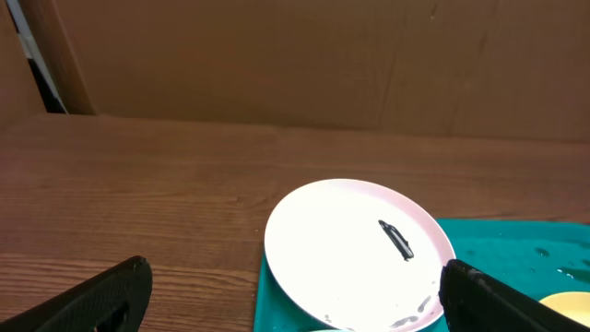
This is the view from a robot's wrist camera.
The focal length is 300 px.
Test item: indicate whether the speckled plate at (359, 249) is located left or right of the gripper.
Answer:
My answer: right.
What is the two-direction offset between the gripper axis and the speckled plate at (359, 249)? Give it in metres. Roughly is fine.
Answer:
Shift 0.07 m right and 0.14 m down.
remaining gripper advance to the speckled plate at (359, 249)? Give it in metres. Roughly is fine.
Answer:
0.17 m ahead.
